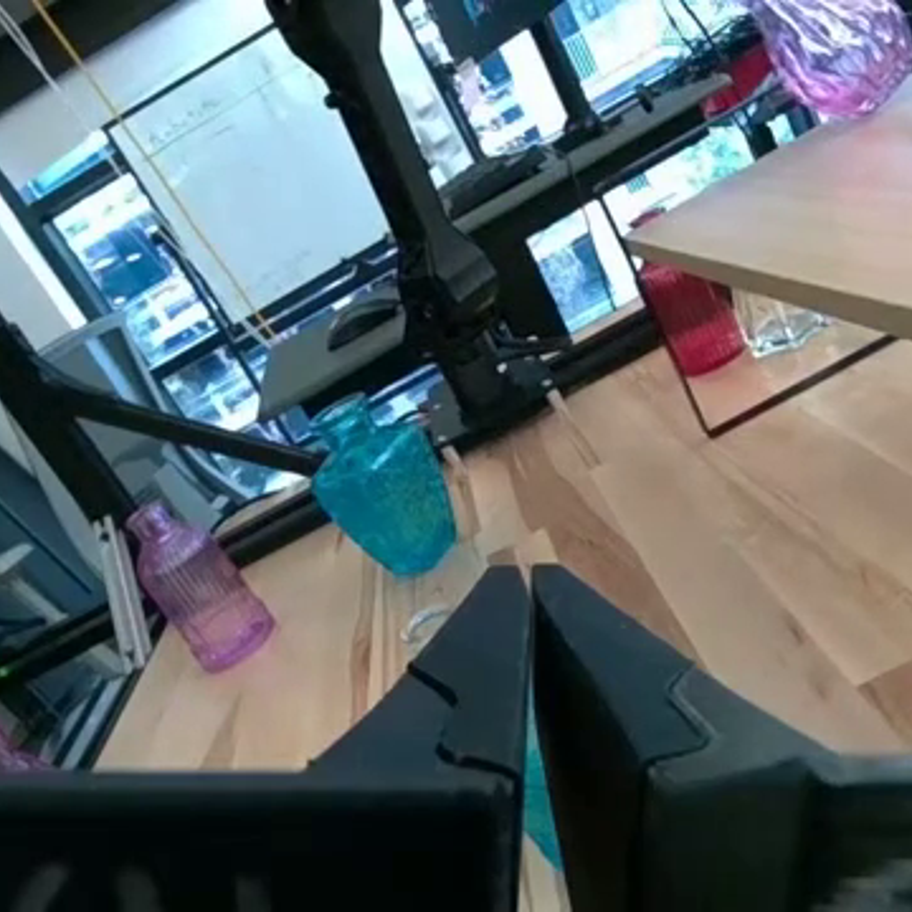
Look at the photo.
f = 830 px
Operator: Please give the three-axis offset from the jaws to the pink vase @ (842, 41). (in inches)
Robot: Right 7.5 inches, then up 4.3 inches, then forward 14.7 inches
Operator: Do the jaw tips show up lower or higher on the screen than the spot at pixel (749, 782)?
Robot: Higher
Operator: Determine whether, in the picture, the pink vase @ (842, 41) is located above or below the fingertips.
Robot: Above
